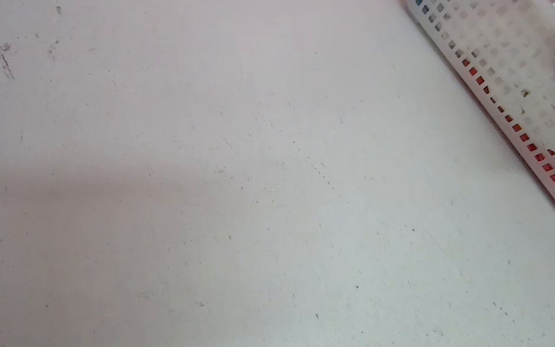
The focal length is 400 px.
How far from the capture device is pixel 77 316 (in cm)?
18.6

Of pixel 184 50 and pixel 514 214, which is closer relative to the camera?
pixel 184 50

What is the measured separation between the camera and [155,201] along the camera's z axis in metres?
0.227

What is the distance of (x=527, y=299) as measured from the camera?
0.323 meters

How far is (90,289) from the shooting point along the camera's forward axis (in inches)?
7.61

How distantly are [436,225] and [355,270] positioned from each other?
0.294ft

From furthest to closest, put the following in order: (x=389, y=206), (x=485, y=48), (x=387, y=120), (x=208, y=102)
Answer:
(x=485, y=48) > (x=387, y=120) > (x=389, y=206) > (x=208, y=102)

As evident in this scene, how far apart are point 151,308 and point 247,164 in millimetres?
104

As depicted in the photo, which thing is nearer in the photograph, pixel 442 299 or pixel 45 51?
pixel 45 51

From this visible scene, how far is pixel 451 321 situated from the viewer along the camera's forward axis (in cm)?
28.2

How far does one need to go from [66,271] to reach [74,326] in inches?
0.99

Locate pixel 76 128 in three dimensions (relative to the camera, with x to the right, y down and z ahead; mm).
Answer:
(-116, -24, 224)

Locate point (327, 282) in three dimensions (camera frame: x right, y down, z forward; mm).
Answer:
(31, 64, 253)

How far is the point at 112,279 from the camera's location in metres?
0.200

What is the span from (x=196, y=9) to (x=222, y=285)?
0.197 metres

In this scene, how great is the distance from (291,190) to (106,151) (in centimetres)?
11.9

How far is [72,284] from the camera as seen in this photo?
191mm

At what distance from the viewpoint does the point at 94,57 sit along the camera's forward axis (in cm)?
24.9

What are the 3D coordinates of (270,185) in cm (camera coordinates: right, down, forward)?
(-0.5, 0.7, 26.6)

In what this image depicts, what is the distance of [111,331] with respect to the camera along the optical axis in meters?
0.190

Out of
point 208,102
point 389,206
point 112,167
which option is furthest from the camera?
point 389,206

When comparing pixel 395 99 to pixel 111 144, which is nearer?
pixel 111 144

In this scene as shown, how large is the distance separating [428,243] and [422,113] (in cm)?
12.0
